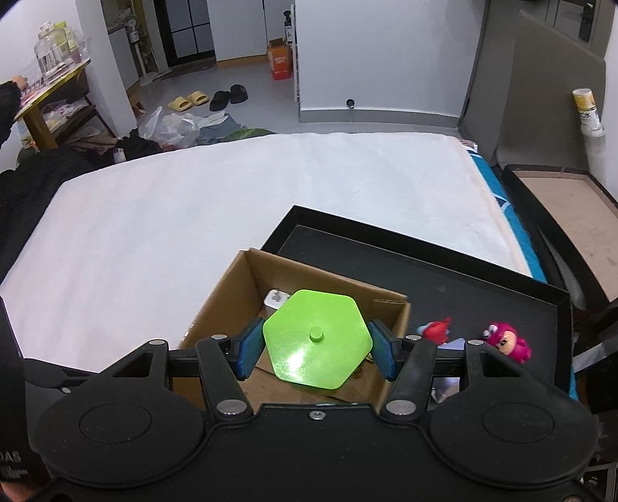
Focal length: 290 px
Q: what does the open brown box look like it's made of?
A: Cardboard
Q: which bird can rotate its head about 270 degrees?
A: An owl
Q: How far back from the lens is the red toy at (437, 330)? Give it in cm. No need to be exact. Number only.
A: 24
Q: Determine whether the green hexagonal block at (317, 340) is positioned at a distance of less than 30 centimetres from the camera. (yes/no)
A: Yes.
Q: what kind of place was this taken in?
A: It looks like a room in a home, with a bed or table under a white sheet.
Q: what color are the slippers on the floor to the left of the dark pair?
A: Yellow
Q: Could you figure out which of point (330, 87) and point (305, 369) is farther away?
A: point (330, 87)
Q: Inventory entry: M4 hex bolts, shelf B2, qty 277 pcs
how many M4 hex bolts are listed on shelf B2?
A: 277 pcs
Q: Estimate how far from the lens the tray at (444, 267) is. Give it in cm. No need to be exact. Number only.
A: 34
